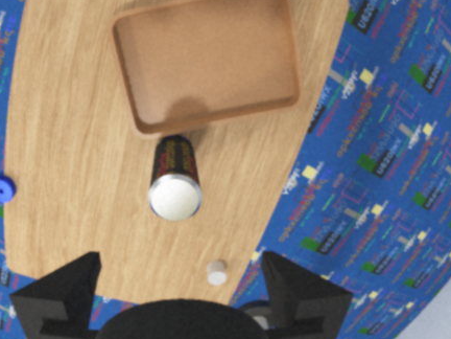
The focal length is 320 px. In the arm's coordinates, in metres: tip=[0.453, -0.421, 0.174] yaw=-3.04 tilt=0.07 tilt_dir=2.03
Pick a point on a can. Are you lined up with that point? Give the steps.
Can: at (174, 180)
Going straight down, the gripper lands at: (175, 121)
Error right in the image ≈ -0.002 m
Error up in the image ≈ -0.021 m
Image right, in the arm's axes = (cos(yaw), sin(yaw)) = (cos(-3.04), sin(-3.04)) = (-0.995, -0.101)
Image up, in the arm's axes = (-sin(yaw), cos(yaw)) = (0.101, -0.995)
Move = error right × image right + error up × image up = -0.002 × (-0.995, -0.101) + (-0.021) × (0.101, -0.995) = (0.000, 0.021) m
Goal = tip + move = (0.453, -0.421) + (0.000, 0.021) = (0.453, -0.400) m
Distance to move = √(0.000² + 0.021²) = 0.021 m
Lined up (within 0.02 m)? 0.021 ≥ 0.02, so no
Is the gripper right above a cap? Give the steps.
Cap: at (216, 272)
Going straight down, the gripper lands at: (175, 121)
Error right in the image ≈ 0.061 m
Error up in the image ≈ -0.234 m
Image right, in the arm's axes = (cos(yaw), sin(yaw)) = (cos(-3.04), sin(-3.04)) = (-0.995, -0.101)
Image up, in the arm's axes = (-sin(yaw), cos(yaw)) = (0.101, -0.995)
Move = error right × image right + error up × image up = 0.061 × (-0.995, -0.101) + (-0.234) × (0.101, -0.995) = (-0.084, 0.227) m
Goal = tip + move = (0.453, -0.421) + (-0.084, 0.227) = (0.369, -0.194) m
Distance to move = √((-0.084)² + 0.227²) = 0.242 m
Lined up (within 0.02 m)? 0.242 ≥ 0.02, so no
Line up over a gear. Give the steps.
Gear: at (3, 188)
Going straight down, the gripper lands at: (175, 121)
Error right in the image ≈ -0.259 m
Error up in the image ≈ -0.090 m
Image right, in the arm's axes = (cos(yaw), sin(yaw)) = (cos(-3.04), sin(-3.04)) = (-0.995, -0.101)
Image up, in the arm's axes = (-sin(yaw), cos(yaw)) = (0.101, -0.995)
Move = error right × image right + error up × image up = -0.259 × (-0.995, -0.101) + (-0.090) × (0.101, -0.995) = (0.249, 0.116) m
Goal = tip + move = (0.453, -0.421) + (0.249, 0.116) = (0.702, -0.305) m
Distance to move = √(0.249² + 0.116²) = 0.275 m
Lined up before moving (within 0.02 m)? 0.275 ≥ 0.02, so no
